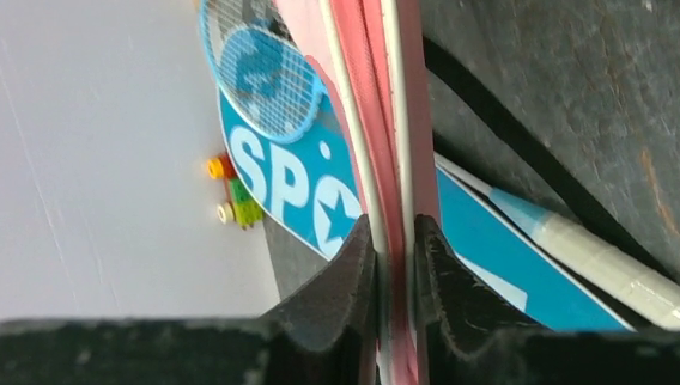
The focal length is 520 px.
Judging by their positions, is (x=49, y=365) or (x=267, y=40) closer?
(x=49, y=365)

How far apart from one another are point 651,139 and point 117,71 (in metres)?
0.59

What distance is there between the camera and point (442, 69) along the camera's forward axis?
1.244 feet

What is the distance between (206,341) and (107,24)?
68.9 centimetres

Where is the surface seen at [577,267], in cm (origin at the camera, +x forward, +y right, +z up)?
(30.9, 14.8, -4.7)

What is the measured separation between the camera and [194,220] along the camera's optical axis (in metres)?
0.73

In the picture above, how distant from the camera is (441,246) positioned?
114 mm

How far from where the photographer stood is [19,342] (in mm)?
36

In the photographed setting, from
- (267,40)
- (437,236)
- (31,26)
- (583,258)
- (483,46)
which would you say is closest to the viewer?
(437,236)

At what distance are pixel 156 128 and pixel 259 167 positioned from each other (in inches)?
5.71

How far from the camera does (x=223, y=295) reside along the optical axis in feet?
2.55

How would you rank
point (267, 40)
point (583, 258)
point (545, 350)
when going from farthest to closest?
1. point (267, 40)
2. point (583, 258)
3. point (545, 350)

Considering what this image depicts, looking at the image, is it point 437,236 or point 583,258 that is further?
point 583,258

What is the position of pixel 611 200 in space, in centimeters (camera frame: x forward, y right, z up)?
(30.3, 16.8, -0.5)

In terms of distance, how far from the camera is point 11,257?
24.64 inches

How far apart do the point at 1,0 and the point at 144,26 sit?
0.14m

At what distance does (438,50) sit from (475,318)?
0.33m

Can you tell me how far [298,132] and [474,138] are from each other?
0.21 meters

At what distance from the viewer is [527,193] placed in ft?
1.16

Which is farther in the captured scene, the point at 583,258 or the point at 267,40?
the point at 267,40

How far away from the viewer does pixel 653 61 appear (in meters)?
0.26

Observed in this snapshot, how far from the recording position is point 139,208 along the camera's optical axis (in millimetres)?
692

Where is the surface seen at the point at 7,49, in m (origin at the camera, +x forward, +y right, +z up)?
(0.590, -0.352, 0.154)
